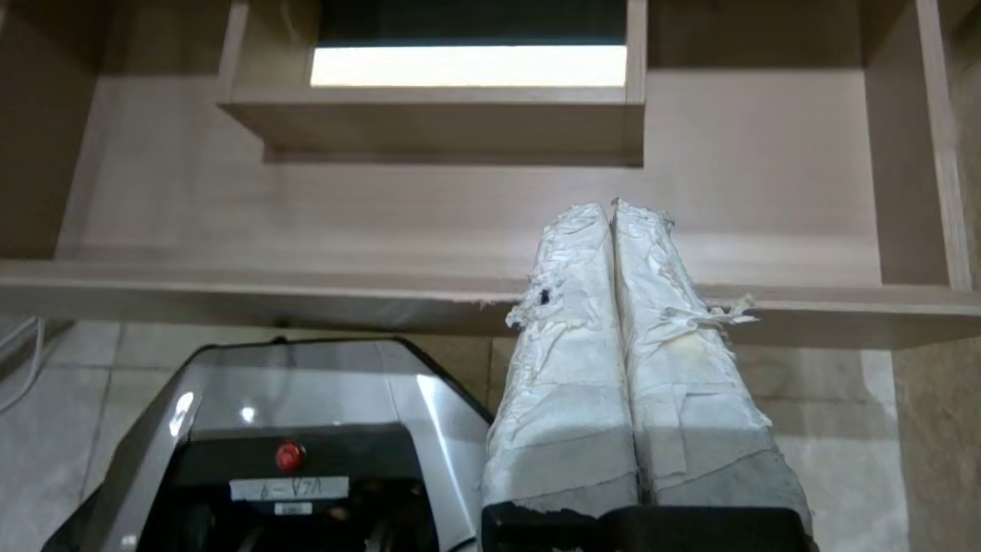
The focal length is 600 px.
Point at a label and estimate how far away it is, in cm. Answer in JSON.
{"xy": [314, 485], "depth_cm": 58.5}
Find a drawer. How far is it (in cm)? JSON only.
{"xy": [158, 220], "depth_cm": 65.6}
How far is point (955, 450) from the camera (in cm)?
64.1
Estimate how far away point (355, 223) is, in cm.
63.7
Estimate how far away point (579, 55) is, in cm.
70.3
